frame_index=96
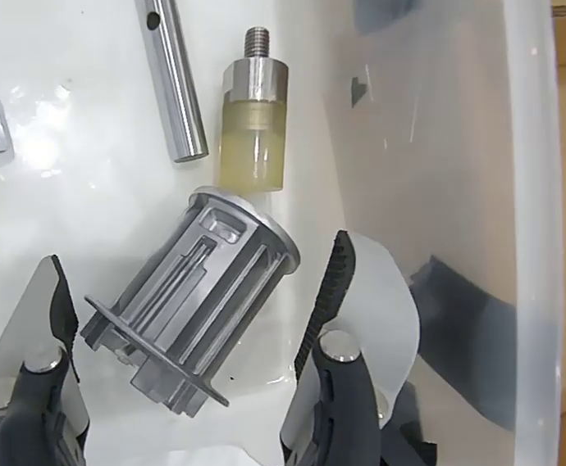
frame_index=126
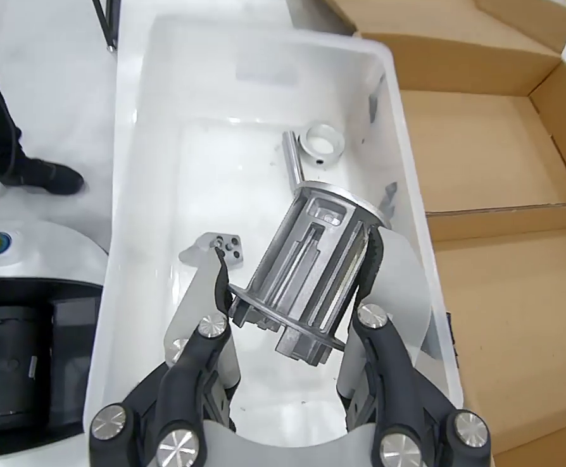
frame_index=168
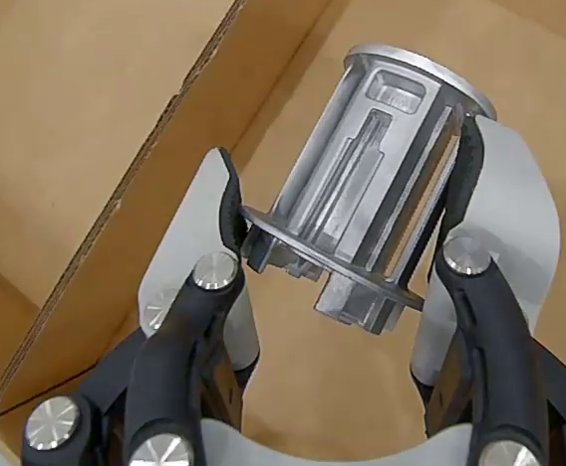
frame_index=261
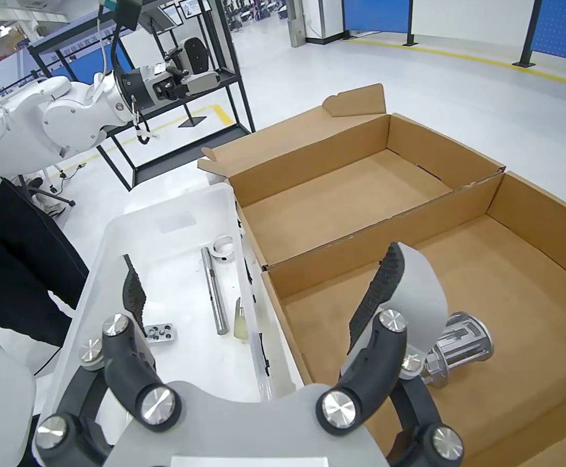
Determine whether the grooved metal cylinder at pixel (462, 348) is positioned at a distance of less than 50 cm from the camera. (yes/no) Yes
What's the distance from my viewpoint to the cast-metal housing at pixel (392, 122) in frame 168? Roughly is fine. 11 cm
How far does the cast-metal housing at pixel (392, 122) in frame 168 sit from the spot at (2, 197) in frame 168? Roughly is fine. 24 cm
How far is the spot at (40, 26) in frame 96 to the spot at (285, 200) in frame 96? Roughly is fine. 11 cm
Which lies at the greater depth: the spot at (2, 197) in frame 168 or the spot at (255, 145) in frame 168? The spot at (2, 197) in frame 168
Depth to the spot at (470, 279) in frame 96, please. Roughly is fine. 11 cm
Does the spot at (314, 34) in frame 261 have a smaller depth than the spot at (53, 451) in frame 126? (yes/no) No
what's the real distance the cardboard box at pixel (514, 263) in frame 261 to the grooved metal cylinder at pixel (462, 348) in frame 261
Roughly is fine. 16 cm
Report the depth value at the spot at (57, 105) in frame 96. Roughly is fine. 13 cm
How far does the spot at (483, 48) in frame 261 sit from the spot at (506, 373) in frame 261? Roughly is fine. 380 cm
